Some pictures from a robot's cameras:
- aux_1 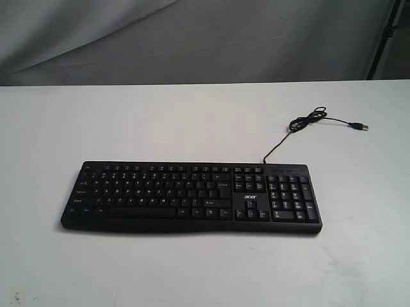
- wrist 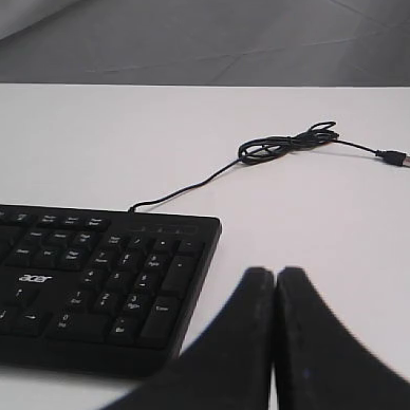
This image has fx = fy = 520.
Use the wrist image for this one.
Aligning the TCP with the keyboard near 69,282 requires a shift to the left.
